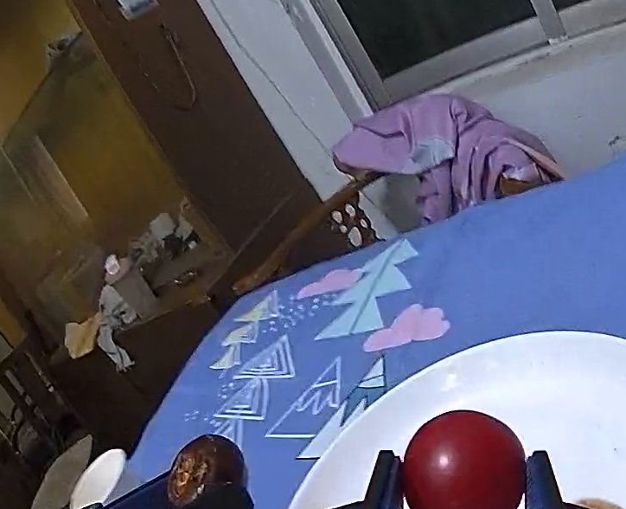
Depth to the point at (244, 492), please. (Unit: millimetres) 179
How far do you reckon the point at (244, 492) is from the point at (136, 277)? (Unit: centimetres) 136.4
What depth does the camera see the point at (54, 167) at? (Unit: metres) 1.500
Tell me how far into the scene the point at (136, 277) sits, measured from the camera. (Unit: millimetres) 1456
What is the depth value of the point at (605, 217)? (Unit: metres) 0.406
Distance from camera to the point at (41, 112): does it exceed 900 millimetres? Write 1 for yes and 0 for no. 1
